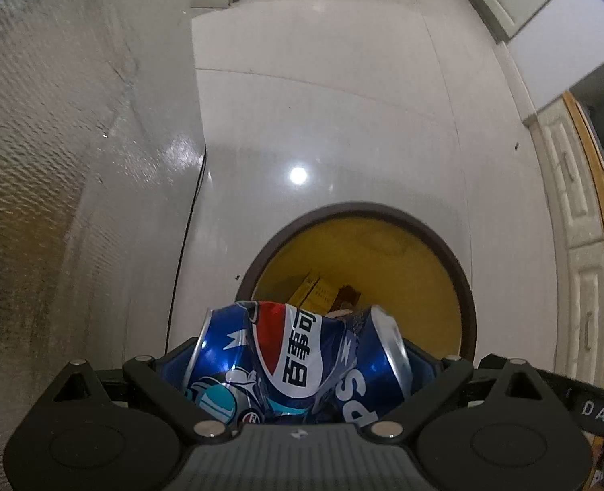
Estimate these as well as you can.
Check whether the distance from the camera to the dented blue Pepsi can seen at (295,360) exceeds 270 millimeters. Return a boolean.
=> False
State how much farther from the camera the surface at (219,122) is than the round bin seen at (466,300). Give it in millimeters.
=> 276 millimeters behind.
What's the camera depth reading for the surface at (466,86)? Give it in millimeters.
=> It's 776 millimeters away.
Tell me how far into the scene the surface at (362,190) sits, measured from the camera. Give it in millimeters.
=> It's 584 millimeters away.
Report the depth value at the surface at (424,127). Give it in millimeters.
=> Close to 671 millimeters.
